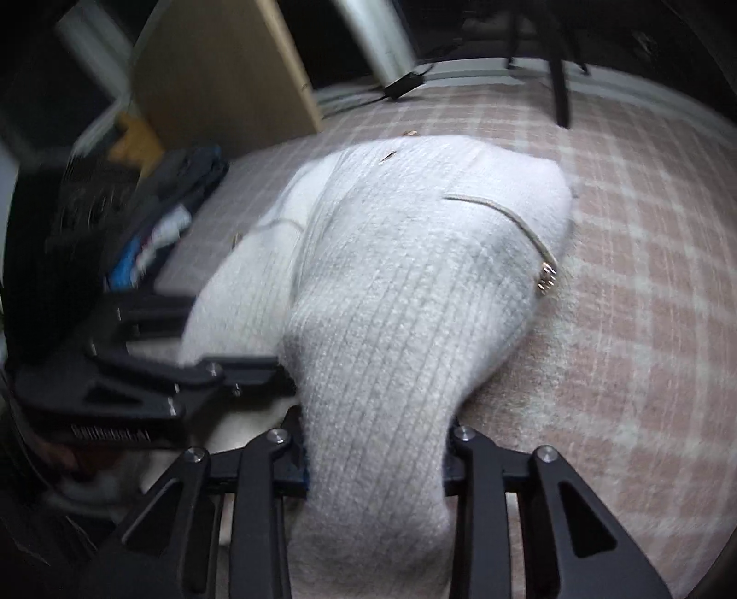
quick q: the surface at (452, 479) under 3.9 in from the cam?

Yes

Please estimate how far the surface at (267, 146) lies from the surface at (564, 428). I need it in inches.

~18.6 in

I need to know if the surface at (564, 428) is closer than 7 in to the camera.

Yes

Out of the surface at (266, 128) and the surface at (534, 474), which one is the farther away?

The surface at (266, 128)

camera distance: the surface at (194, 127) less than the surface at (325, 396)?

No

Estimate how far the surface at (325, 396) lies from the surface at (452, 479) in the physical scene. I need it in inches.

~1.7 in

